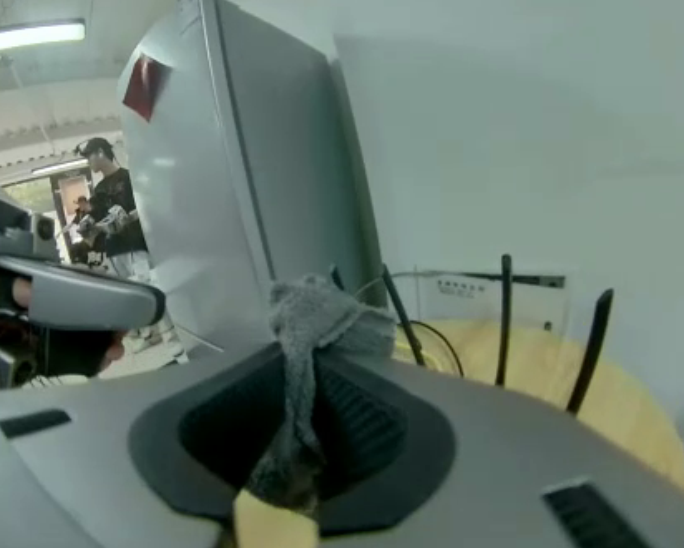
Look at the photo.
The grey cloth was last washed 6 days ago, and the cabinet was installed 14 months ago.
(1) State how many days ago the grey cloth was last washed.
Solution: The grey cloth was last washed 6 days ago.
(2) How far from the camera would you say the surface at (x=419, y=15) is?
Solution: approximately 337 millimetres
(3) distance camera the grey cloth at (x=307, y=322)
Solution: approximately 106 millimetres
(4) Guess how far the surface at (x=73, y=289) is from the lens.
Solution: approximately 95 millimetres
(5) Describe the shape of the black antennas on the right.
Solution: They are long, thin and upright, like flat rods.
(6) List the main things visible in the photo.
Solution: Grey cloth, tall grey cabinet, black antennas, wooden table, person in a cap, ceiling light
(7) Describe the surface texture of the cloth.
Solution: Soft and fuzzy
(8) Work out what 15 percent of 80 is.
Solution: 15 percent of 80 is 12.
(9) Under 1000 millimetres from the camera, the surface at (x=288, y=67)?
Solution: yes
